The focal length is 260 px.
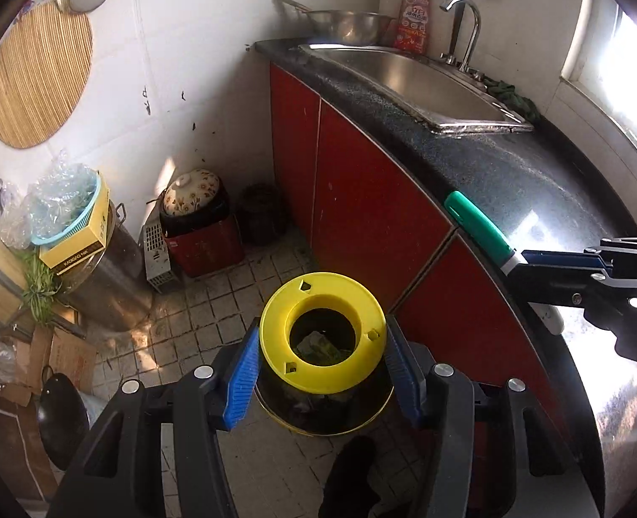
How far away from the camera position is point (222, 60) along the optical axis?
60.0 cm

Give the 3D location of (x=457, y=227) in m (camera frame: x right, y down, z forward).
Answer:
(0.173, -0.038, 0.289)

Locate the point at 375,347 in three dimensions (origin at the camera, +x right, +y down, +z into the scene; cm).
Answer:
(2.4, 3.8, 10.5)

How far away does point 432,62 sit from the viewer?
21.11 inches

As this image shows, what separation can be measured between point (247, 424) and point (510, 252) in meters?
0.903

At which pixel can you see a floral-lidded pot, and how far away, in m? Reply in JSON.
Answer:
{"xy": [191, 192], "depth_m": 0.785}

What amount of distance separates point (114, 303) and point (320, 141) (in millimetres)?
889

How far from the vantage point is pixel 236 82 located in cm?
69.0

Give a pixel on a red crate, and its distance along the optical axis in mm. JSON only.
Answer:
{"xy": [206, 245], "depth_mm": 882}

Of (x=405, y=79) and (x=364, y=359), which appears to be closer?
(x=364, y=359)

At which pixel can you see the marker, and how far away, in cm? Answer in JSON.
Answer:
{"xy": [480, 228], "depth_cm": 11.3}

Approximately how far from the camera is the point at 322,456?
677 mm

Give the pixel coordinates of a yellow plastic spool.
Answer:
(322,346)

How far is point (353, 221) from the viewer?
1.850 feet

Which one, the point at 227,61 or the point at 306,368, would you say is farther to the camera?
the point at 227,61

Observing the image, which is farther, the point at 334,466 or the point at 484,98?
the point at 334,466

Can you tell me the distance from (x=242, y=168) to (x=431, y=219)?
2.901 ft

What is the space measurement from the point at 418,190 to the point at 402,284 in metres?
0.197

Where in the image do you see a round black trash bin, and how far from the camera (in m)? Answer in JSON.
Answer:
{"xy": [324, 418], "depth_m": 0.504}

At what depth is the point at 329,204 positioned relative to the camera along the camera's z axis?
65.7 cm

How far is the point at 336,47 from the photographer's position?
53.0cm

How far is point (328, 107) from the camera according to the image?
457 mm
